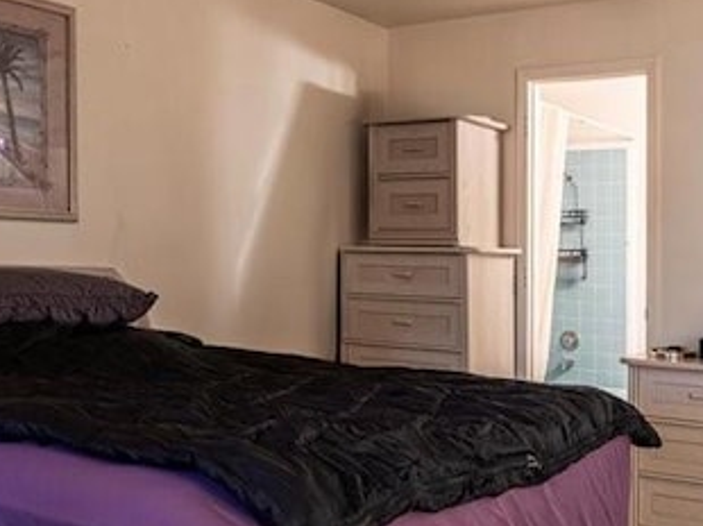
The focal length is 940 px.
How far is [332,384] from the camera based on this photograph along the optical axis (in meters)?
2.58

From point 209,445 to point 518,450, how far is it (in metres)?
0.77

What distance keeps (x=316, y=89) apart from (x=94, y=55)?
4.40ft

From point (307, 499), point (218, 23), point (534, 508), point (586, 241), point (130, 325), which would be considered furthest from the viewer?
point (586, 241)

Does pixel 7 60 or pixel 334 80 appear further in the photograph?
pixel 334 80

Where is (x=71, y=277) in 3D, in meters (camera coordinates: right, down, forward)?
(-0.90, 0.05, 3.15)

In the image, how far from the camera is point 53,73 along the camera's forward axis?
3435 mm

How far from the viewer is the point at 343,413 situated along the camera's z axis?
2136 mm

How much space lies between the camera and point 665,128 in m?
4.26

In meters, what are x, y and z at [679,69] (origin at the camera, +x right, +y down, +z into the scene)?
(1.50, -0.89, 4.22)

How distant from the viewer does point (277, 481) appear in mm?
1512

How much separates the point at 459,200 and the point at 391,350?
79 cm

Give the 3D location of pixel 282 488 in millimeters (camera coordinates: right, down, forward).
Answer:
(-108, 359, 1498)

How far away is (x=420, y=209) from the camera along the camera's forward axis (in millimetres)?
4531

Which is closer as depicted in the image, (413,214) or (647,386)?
(647,386)

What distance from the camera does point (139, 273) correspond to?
379cm

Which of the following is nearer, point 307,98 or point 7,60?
point 7,60

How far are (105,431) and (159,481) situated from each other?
0.23m

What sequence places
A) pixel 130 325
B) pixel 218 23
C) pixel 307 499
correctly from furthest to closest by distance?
pixel 218 23 > pixel 130 325 > pixel 307 499

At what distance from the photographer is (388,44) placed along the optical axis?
17.0ft

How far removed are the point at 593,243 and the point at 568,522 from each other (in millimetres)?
4403

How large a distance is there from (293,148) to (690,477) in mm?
2334

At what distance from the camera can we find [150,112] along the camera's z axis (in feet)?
12.5
